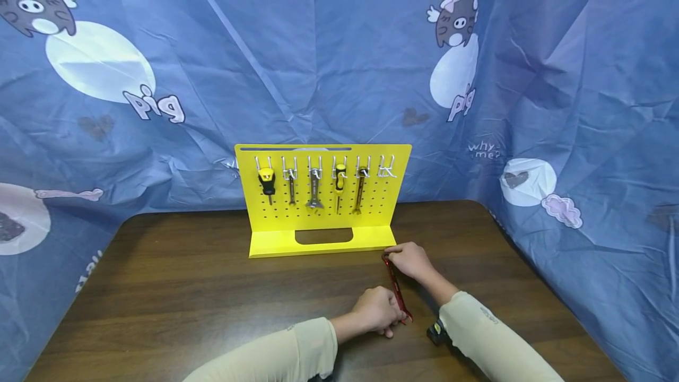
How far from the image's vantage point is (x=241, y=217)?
70.3cm

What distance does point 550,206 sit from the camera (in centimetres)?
58.3

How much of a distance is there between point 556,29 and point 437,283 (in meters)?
0.53

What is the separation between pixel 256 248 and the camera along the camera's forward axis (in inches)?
24.74

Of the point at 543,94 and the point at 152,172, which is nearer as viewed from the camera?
the point at 543,94

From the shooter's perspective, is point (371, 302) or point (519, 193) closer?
point (371, 302)

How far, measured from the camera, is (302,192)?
60.7cm

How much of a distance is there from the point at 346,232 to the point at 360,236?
3.9 centimetres

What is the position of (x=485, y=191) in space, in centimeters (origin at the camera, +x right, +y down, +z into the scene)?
(41.6, -0.1, 77.7)

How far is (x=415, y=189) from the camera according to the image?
2.427 feet

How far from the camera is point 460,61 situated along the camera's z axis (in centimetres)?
47.3

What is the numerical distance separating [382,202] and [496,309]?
350 mm

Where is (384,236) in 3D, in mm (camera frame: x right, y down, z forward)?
(111, 129, 695)

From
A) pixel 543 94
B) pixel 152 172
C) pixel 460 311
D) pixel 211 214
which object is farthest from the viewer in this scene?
pixel 211 214

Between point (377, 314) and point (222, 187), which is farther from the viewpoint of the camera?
point (222, 187)

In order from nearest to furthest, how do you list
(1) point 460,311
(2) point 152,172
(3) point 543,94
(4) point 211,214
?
1. (1) point 460,311
2. (3) point 543,94
3. (2) point 152,172
4. (4) point 211,214

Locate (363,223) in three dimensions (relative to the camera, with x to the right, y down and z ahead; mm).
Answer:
(55, 92, 704)

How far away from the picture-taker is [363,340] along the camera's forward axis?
1.630 ft

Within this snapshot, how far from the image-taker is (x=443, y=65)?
46.6 centimetres

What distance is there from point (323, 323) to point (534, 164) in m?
0.57

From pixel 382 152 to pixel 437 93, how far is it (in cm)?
16.0

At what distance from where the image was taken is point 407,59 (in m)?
0.46

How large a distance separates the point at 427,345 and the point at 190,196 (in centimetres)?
61.0
